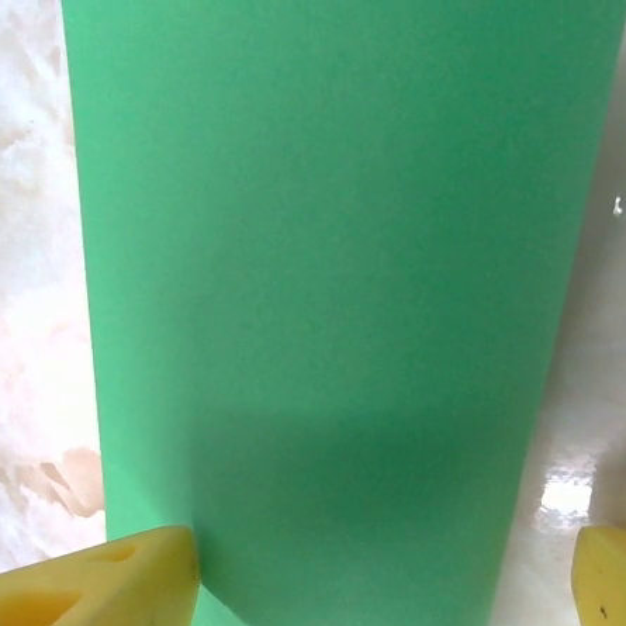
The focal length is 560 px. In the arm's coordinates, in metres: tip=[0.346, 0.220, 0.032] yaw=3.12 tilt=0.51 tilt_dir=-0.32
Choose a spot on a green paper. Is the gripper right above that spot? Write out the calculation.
Green paper: pixel (334, 190)
Going straight down, the gripper lands at: (386, 552)
Error right in the picture ≈ -0.002 m
Error up in the picture ≈ 0.059 m
Picture right, in the arm's axes = (cos(yaw), sin(yaw)) = (cos(3.12), sin(3.12)) = (-1.000, 0.022)
Picture up, in the arm's axes = (-sin(yaw), cos(yaw)) = (-0.022, -1.000)
Move = error right × picture right + error up × picture up = -0.002 × (-1.000, 0.022) + 0.059 × (-0.022, -1.000) = (0.001, -0.059) m
Goal = tip + move = (0.346, 0.220) + (0.001, -0.059) = (0.347, 0.161) m
Length of the move = √(0.001² + (-0.059)²) = 0.059 m
Lined up (within 0.02 m)? 0.059 ≥ 0.02, so no
